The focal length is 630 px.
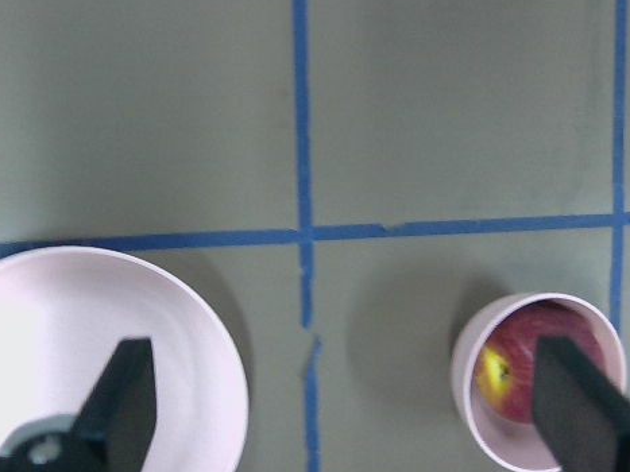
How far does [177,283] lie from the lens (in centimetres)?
37.4

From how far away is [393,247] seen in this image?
0.440 metres

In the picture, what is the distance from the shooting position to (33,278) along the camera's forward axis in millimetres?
367

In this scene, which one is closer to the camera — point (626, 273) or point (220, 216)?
point (220, 216)

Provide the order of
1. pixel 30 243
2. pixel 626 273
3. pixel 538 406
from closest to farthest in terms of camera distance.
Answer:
pixel 538 406 < pixel 30 243 < pixel 626 273

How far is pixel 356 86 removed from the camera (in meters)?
0.416

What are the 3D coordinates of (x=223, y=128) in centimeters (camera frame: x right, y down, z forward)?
(-5.8, -6.8, 39.6)

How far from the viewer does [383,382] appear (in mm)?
453

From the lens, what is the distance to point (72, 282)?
37.6 cm

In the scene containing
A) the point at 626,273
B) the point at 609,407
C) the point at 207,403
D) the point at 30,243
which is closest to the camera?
the point at 609,407

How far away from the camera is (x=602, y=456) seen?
11.5cm

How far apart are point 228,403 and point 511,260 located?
8.89 inches

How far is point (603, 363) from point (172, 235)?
293 millimetres

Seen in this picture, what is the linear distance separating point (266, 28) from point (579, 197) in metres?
0.262

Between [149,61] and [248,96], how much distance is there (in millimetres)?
65

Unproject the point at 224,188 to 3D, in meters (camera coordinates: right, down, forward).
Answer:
(-0.058, -0.031, 0.402)

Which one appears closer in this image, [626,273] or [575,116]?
[575,116]

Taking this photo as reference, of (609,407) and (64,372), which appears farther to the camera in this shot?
(64,372)

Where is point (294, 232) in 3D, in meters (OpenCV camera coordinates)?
(-0.013, -0.002, 0.419)

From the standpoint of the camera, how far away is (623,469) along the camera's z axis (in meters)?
0.108

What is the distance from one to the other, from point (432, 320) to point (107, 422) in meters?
0.366

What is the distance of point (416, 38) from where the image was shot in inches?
16.60

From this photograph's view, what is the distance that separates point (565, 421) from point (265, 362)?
31.1cm
